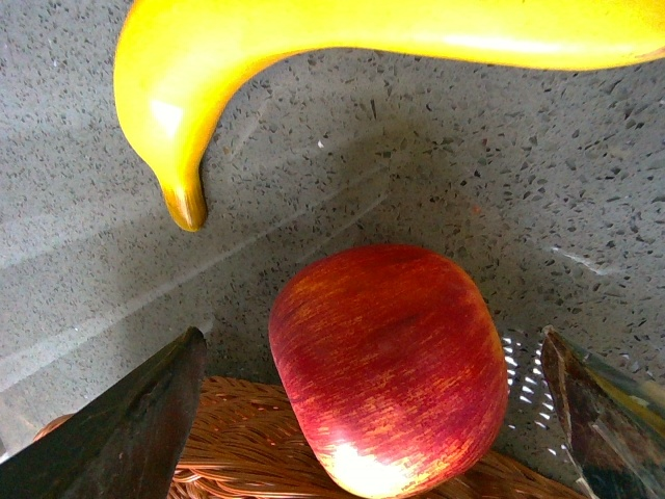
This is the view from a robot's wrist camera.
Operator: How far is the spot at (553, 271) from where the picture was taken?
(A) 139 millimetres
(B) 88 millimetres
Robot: A
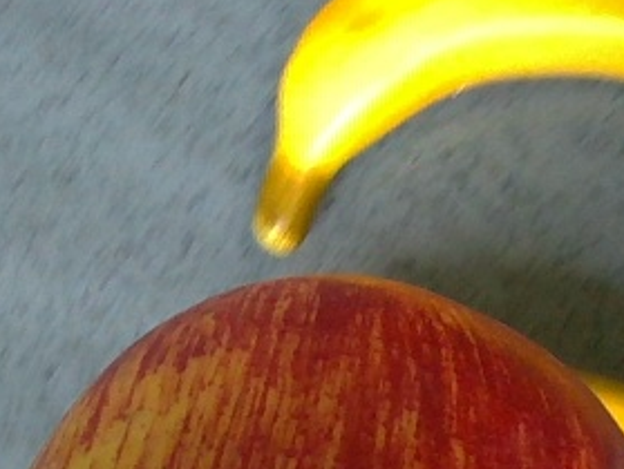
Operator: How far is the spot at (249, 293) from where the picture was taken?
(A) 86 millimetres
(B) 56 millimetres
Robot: A
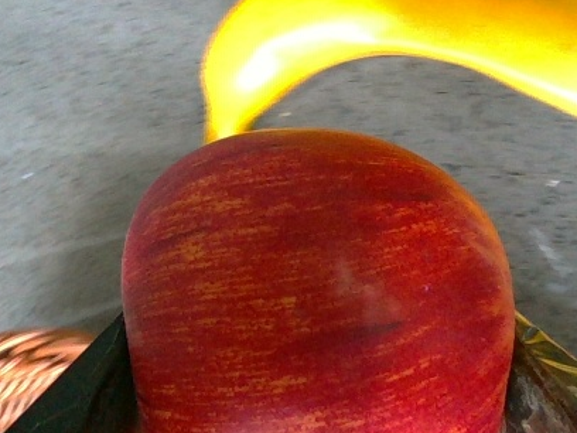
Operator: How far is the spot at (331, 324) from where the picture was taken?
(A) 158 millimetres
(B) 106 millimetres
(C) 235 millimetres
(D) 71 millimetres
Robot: D
